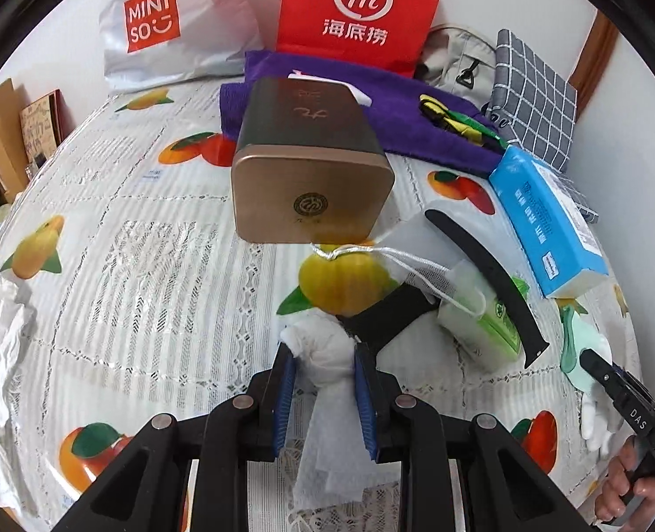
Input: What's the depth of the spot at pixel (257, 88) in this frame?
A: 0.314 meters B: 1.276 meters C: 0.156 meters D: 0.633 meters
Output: C
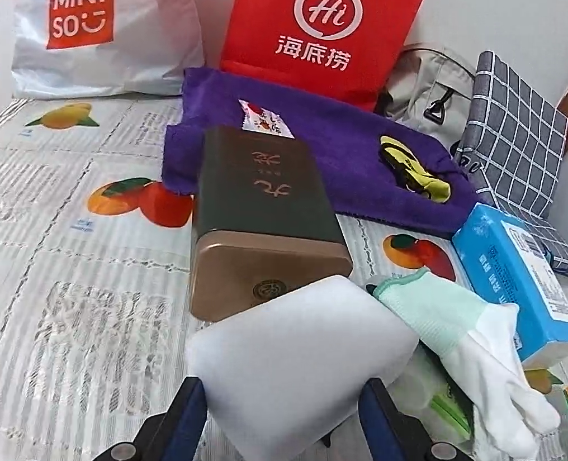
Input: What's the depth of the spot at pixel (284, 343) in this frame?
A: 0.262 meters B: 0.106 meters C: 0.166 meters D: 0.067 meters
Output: B
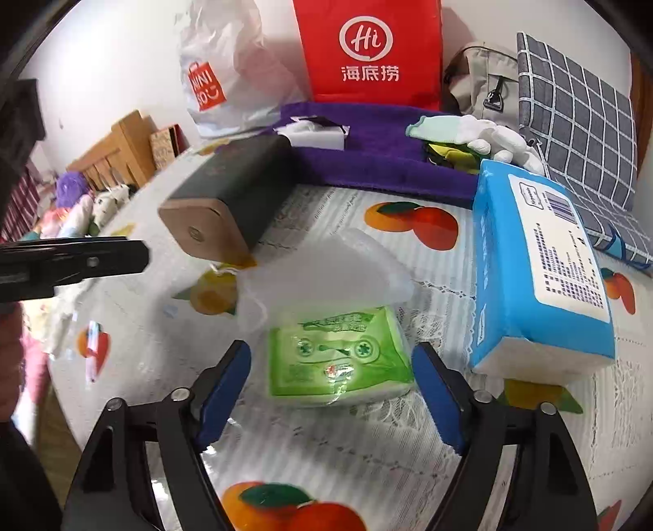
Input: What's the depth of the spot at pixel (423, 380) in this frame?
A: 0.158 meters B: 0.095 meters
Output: B
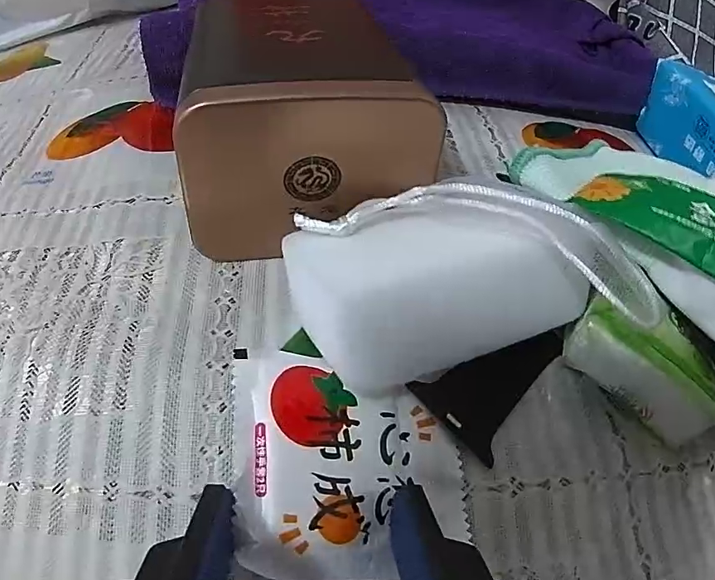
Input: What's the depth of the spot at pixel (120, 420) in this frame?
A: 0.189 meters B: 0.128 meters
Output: B
